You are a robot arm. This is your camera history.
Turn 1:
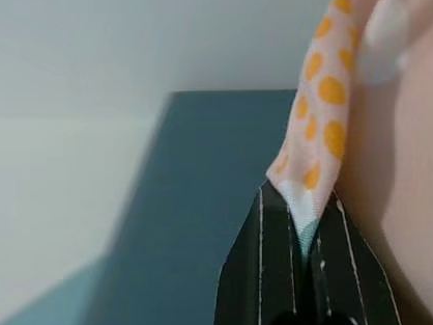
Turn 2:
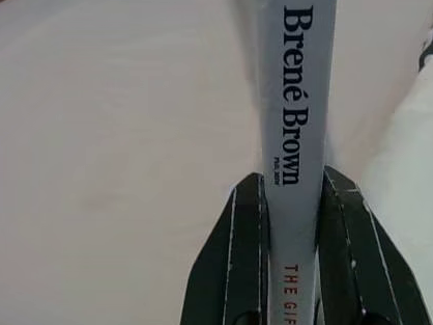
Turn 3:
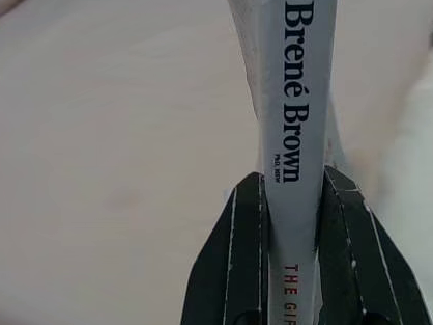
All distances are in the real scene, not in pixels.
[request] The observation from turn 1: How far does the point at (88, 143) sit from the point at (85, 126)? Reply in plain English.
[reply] Measured in 3D, the distance from the point at (85, 126) to the point at (88, 143) is 50 millimetres.
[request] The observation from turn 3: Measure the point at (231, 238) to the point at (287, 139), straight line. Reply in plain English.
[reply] The distance from the point at (231, 238) to the point at (287, 139) is 21 millimetres.
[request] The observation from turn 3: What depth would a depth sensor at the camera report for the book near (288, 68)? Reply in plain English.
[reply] The book near (288, 68) is at a depth of 71 millimetres.
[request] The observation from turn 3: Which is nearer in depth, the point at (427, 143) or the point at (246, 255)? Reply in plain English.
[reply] Comparing the point at (427, 143) and the point at (246, 255), the smaller distance from the camera belongs to the point at (246, 255).
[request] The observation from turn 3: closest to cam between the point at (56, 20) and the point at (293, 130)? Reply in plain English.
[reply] For the point at (56, 20) versus the point at (293, 130), closer to the camera is the point at (293, 130).
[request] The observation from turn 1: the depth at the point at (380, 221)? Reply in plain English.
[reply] The scene depth at the point at (380, 221) is 86 millimetres.
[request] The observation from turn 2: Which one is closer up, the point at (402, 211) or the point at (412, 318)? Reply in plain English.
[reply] In the comparison between the point at (402, 211) and the point at (412, 318), the closer to the camera is the point at (412, 318).
